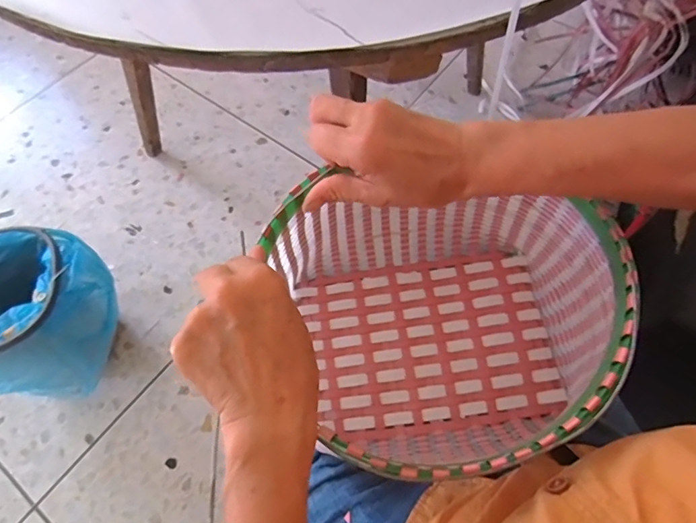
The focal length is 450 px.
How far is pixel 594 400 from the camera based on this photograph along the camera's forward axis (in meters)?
0.27

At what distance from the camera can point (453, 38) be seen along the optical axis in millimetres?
437

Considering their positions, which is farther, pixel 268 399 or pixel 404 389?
pixel 404 389

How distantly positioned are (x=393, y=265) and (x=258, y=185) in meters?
0.67

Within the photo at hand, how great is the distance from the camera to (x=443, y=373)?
1.550ft

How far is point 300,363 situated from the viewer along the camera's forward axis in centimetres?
25.9

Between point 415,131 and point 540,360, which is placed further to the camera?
point 540,360

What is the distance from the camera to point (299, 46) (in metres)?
0.44

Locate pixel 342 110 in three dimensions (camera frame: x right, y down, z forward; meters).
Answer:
(-0.003, -0.101, 0.302)

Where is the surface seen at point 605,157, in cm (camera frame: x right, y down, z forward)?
(15.8, -6.4, 27.7)

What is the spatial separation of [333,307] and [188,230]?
669mm

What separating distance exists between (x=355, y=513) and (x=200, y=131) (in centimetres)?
104.0

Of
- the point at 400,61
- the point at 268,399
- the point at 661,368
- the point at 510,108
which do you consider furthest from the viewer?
the point at 510,108

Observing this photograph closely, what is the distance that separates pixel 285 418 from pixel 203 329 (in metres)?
0.07

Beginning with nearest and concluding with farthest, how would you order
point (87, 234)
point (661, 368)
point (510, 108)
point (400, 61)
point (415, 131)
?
point (415, 131) → point (400, 61) → point (661, 368) → point (87, 234) → point (510, 108)

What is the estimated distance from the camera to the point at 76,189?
111.3 cm

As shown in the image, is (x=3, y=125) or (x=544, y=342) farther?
(x=3, y=125)

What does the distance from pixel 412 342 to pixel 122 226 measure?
0.85 metres

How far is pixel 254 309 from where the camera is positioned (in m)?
0.25

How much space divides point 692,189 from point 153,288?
37.87 inches

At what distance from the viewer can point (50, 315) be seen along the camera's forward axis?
0.70 meters

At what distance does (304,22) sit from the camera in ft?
1.47

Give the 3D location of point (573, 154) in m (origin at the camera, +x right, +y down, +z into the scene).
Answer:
(0.141, -0.067, 0.282)
